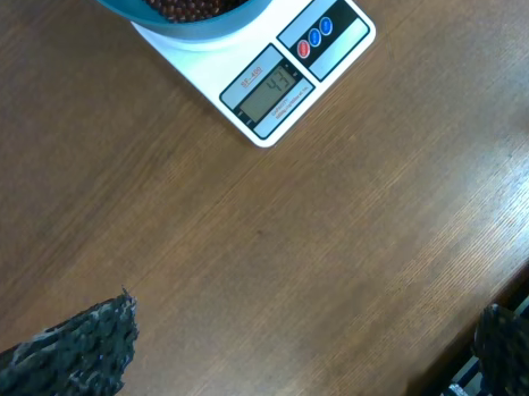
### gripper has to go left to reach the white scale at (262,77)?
Yes

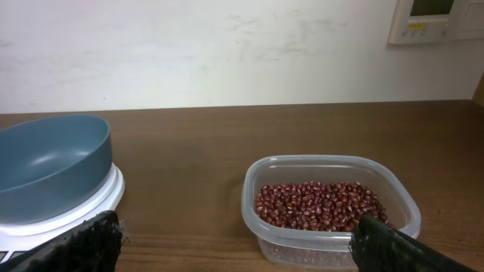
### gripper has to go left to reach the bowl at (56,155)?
Yes

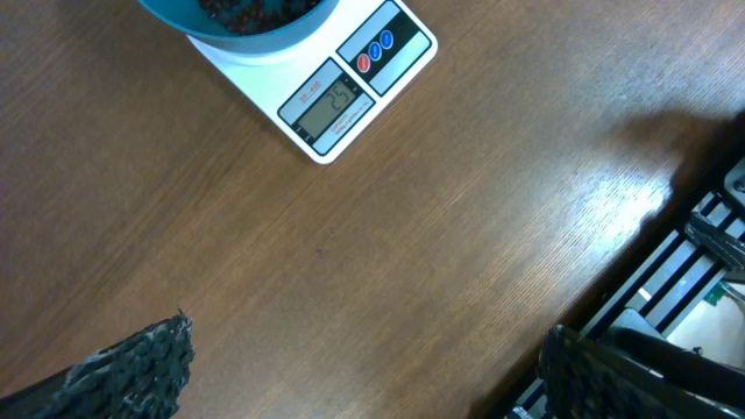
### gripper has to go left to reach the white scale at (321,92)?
Yes

